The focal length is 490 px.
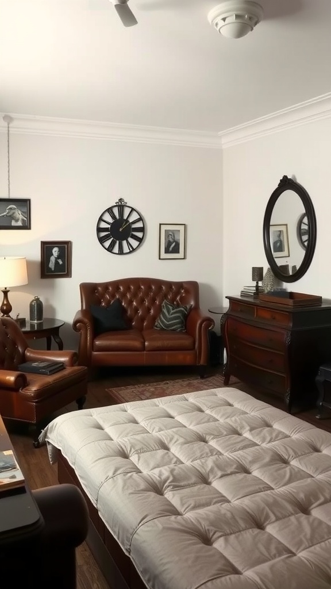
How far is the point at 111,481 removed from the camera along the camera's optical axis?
2146mm

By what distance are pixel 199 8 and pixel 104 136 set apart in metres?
3.18

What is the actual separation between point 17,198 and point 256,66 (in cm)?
302

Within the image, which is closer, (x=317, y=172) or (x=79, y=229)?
(x=317, y=172)

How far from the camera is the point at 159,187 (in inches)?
242

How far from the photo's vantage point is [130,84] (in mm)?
4133

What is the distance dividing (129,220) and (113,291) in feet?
2.95

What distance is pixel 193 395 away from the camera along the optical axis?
3.31 meters

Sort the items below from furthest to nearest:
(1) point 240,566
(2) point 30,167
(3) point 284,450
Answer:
1. (2) point 30,167
2. (3) point 284,450
3. (1) point 240,566

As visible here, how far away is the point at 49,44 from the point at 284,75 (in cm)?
184

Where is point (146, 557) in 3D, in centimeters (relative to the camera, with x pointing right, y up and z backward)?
(-7, -92, -172)

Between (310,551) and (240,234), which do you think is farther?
(240,234)

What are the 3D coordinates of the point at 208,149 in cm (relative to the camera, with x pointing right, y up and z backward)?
(55, 188, -636)

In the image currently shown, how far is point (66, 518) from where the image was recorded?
1.75m

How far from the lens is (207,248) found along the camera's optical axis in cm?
648

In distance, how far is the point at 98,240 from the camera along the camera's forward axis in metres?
5.92

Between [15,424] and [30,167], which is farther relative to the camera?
[30,167]

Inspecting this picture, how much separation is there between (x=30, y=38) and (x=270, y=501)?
3.05m

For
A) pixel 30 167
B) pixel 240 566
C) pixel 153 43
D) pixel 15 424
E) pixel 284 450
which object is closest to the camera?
pixel 240 566

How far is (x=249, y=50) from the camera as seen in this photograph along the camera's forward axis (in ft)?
11.0

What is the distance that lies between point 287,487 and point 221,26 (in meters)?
2.52

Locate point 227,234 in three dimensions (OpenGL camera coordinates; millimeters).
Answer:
(815, 792, -6473)

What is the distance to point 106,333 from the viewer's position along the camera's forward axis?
5496 mm
